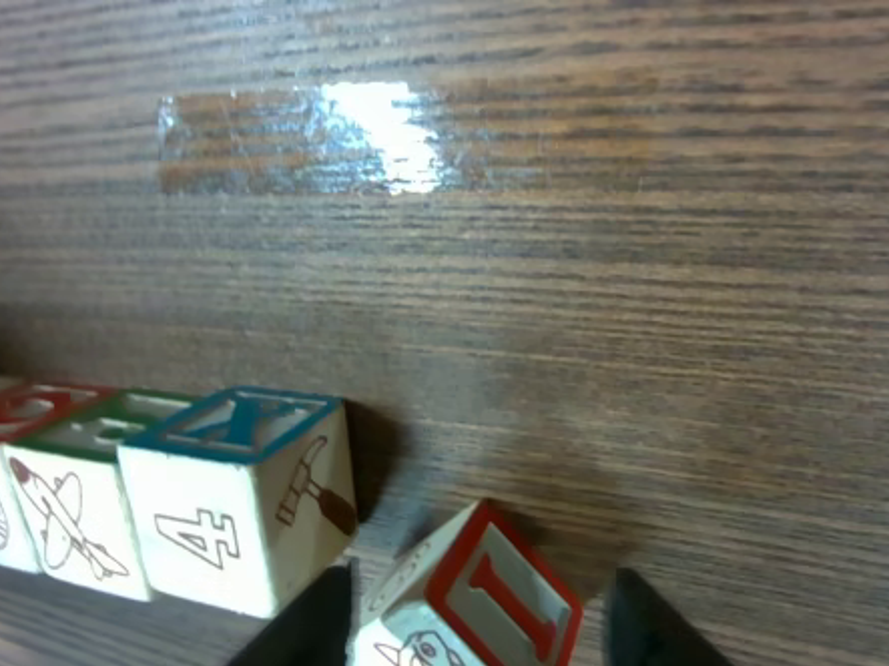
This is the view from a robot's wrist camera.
**Width of the small wooden cube at pixel <235, 472> please.
[A] 3.8 centimeters [B] 1.4 centimeters [C] 2.3 centimeters [D] 0.8 centimeters**
A

